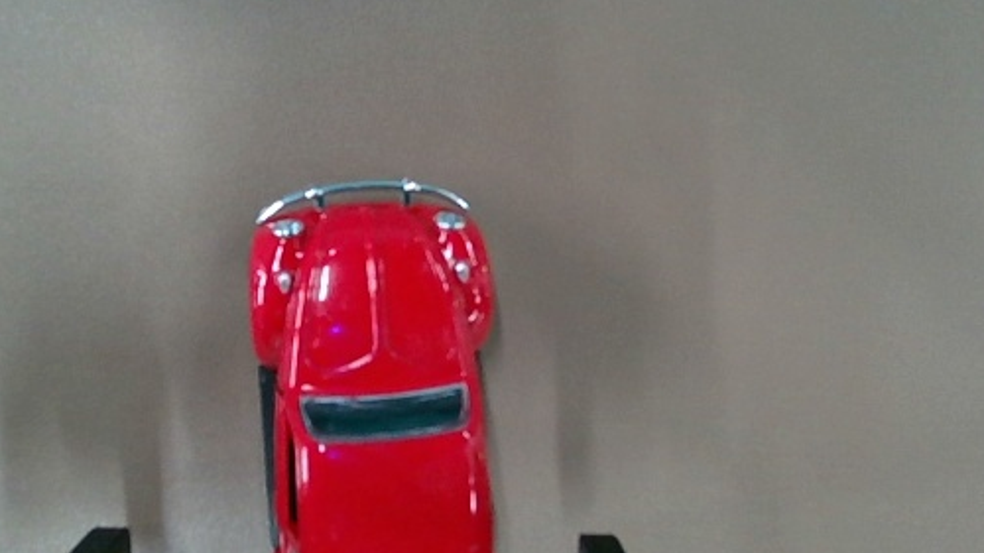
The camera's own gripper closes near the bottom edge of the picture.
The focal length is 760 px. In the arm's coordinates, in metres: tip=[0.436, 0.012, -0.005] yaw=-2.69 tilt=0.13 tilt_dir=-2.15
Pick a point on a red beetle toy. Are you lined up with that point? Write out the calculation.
Red beetle toy: pixel (374, 487)
Where the gripper would land: (362, 549)
Offset right in the image ≈ 0.001 m
Offset up in the image ≈ 0.024 m
Image right, in the arm's axes = (cos(yaw), sin(yaw)) = (cos(-2.69), sin(-2.69)) = (-0.900, -0.436)
Image up, in the arm's axes = (-sin(yaw), cos(yaw)) = (0.436, -0.900)
Move = offset right × image right + offset up × image up = 0.001 × (-0.900, -0.436) + 0.024 × (0.436, -0.900) = (0.010, -0.022) m
New position = tip + move = (0.436, 0.012) + (0.010, -0.022) = (0.446, -0.010) m
Distance to move = √(0.010² + (-0.022)²) = 0.024 m
Lined up (within 0.02 m)? 0.024 ≥ 0.02, so no
